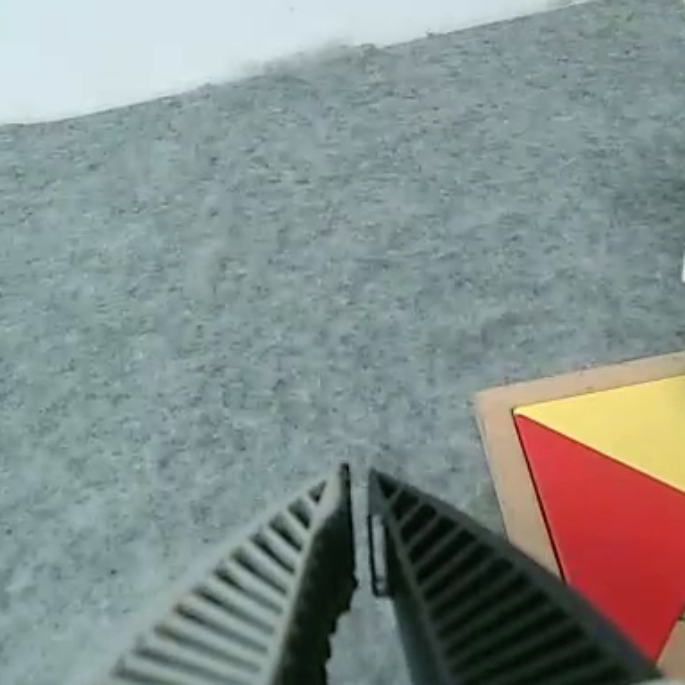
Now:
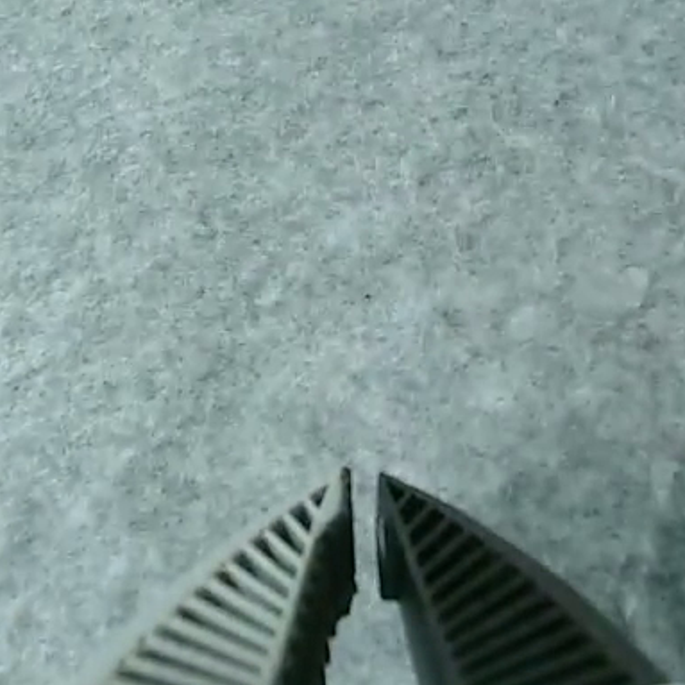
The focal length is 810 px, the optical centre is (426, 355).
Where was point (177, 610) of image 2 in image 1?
on the gripper
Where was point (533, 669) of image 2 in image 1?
on the gripper
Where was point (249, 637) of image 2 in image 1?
on the gripper
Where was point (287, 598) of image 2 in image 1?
on the gripper
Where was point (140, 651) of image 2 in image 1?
on the gripper
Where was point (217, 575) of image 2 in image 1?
on the gripper
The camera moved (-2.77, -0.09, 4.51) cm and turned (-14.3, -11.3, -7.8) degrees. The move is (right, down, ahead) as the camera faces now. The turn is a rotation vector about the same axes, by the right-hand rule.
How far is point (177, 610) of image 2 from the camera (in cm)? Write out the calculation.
Same point in image 1: it moves with the camera, so can't triangulate
Estimated depth ≈ 9.5 cm
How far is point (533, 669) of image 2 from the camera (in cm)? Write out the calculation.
Same point in image 1: it moves with the camera, so can't triangulate
Estimated depth ≈ 8.6 cm
